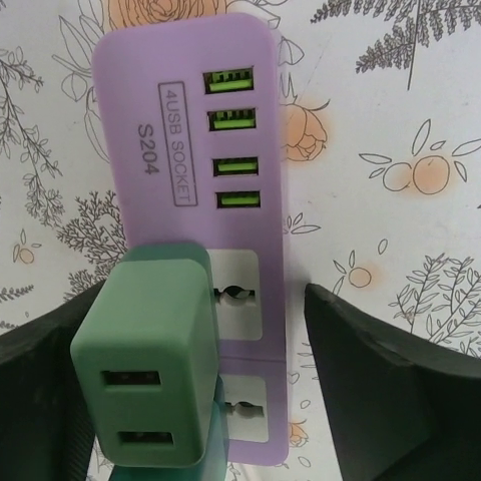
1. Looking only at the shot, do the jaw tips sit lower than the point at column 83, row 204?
yes
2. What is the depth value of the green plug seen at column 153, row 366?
8.0 centimetres
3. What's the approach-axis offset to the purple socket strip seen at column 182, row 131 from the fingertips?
0.8 centimetres
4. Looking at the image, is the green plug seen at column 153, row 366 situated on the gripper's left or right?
left
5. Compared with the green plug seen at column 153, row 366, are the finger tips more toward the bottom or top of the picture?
top
